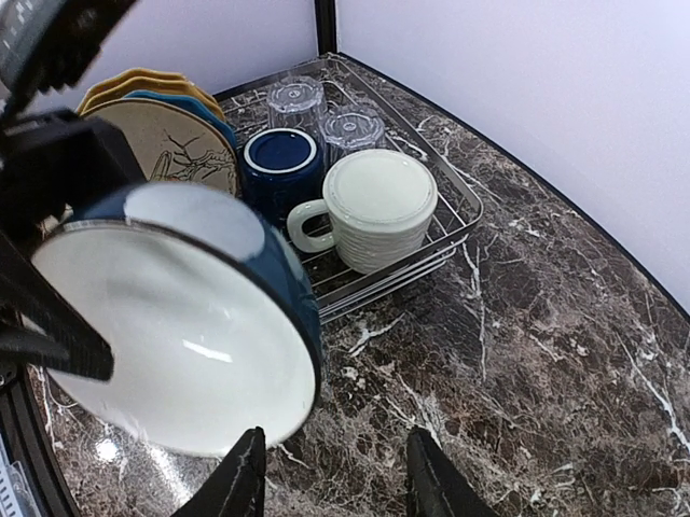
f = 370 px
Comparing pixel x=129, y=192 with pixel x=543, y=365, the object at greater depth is pixel x=543, y=365.
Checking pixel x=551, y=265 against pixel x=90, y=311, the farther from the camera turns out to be pixel x=551, y=265.
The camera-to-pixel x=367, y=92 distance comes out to 56.8 cm.
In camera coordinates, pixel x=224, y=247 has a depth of 8.8 cm.
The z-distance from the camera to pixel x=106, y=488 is 27.5 cm.
